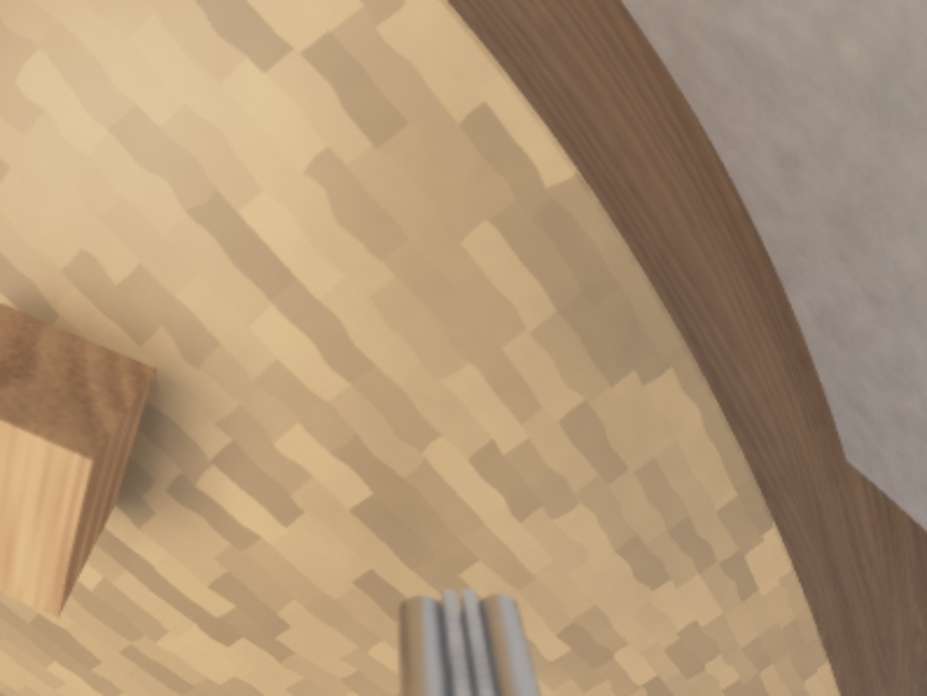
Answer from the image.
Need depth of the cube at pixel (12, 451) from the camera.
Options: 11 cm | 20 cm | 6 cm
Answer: 11 cm
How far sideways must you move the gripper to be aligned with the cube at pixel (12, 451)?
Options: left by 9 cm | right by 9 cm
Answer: left by 9 cm
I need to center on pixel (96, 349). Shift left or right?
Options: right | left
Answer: left
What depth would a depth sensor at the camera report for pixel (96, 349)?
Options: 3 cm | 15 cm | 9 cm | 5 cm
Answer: 15 cm
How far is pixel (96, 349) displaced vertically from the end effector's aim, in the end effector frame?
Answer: Up by 1 cm.
